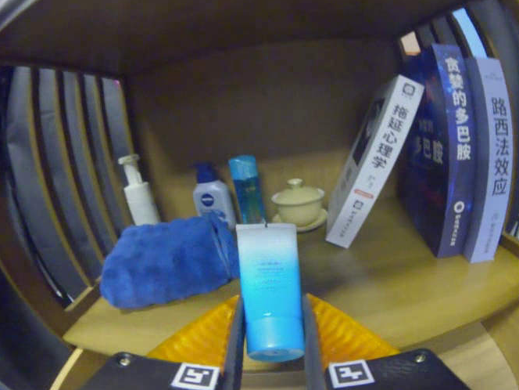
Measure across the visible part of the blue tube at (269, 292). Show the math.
True span ~ 3.2 cm
Endpoints: (241, 295), (300, 290)
Apparent span = sqrt((300 - 241)**2 + (295 - 290)**2) = 59 px
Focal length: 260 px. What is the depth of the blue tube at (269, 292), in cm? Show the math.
Depth = focal length * true span / apparent span = 260 * 3.2 / 59 = 14.1 cm
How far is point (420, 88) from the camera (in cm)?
22.9
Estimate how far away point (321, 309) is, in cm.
12.3
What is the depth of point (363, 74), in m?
0.39
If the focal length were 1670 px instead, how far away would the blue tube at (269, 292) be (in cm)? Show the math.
Depth = focal length * true span / apparent span = 1670 * 3.2 / 59 = 90.6 cm
